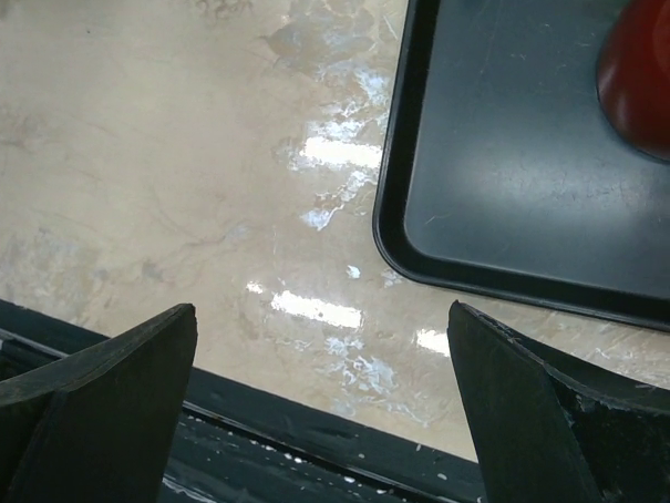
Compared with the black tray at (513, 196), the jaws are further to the left in the image.
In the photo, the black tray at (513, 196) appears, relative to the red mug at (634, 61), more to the left.
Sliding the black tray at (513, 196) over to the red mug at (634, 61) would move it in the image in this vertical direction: up.
